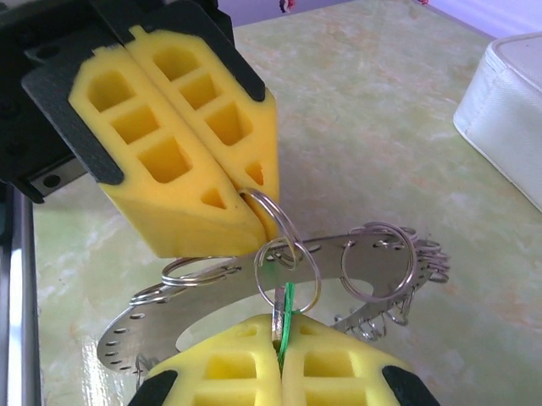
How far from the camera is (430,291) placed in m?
0.274

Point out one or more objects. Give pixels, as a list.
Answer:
- green key (288, 309)
- keyring (153, 325)
- split ring (273, 214)

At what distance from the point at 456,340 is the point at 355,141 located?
0.761 feet

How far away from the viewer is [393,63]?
1.648 ft

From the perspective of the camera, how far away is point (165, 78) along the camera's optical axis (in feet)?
0.283

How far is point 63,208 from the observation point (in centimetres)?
33.3

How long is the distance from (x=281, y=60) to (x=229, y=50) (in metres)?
0.457

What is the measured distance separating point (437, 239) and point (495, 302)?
0.068 metres

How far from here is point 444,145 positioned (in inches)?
15.15

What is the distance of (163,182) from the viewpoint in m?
0.085

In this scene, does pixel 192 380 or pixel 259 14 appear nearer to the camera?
pixel 192 380

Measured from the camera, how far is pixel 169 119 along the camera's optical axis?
0.271ft

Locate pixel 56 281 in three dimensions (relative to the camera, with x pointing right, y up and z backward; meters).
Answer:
(-0.189, -0.068, -0.284)

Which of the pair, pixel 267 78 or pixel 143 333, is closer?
pixel 143 333

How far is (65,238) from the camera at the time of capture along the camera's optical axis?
0.310 meters

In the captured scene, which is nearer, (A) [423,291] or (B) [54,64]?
(B) [54,64]

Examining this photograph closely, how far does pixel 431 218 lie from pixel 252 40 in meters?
0.420

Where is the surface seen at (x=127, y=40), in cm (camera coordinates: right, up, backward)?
(-3.9, 4.4, -8.8)
